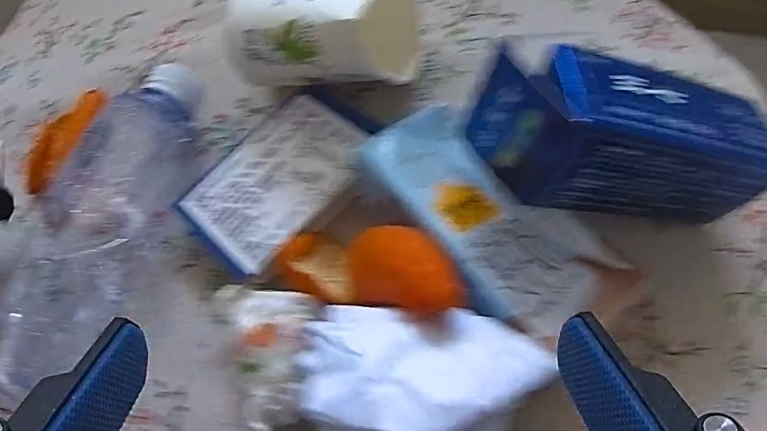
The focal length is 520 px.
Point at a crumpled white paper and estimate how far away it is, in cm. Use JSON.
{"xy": [413, 405], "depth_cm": 12.7}
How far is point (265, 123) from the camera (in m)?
0.244
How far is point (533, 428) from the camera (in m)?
0.170
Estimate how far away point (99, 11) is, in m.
0.352
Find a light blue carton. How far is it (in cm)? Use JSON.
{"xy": [447, 197], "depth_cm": 19.2}
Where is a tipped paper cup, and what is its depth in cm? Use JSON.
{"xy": [322, 31], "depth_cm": 20.4}
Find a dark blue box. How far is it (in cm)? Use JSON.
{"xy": [638, 139], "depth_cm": 14.9}
